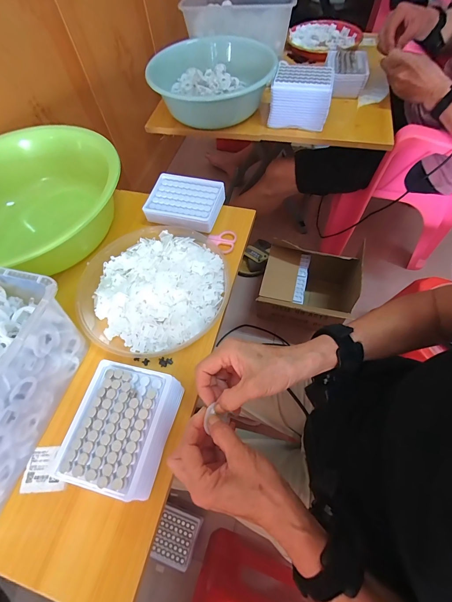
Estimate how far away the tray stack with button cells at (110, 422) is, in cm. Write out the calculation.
Endpoints: (138, 367), (96, 492)
True size: about 15.9 cm
Size in pixels = sqrt((138 - 96)^2 + (492 - 367)^2) = 132 px
Focal length: about 280 px
Depth = focal length * true size / size in pixels = 280 * 15.9 / 132 = 33.7 cm
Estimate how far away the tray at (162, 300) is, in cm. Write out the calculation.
Endpoints: (77, 292), (227, 291)
True size: about 24.5 cm
Size in pixels = sqrt((227 - 77)^2 + (292 - 291)^2) = 150 px
Depth = focal length * true size / size in pixels = 280 * 24.5 / 150 = 45.7 cm
